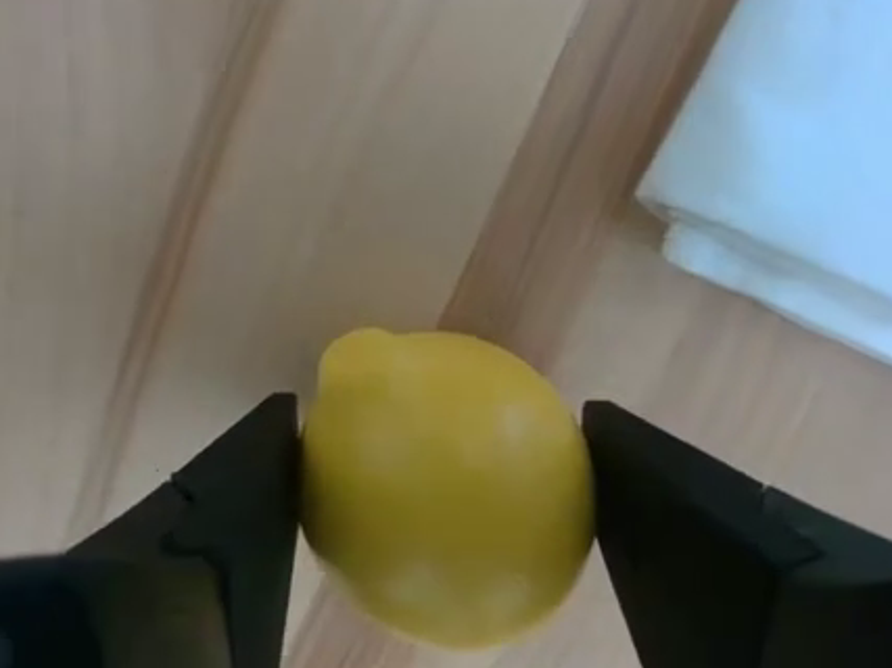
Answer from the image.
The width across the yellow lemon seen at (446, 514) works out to 3.8 cm.
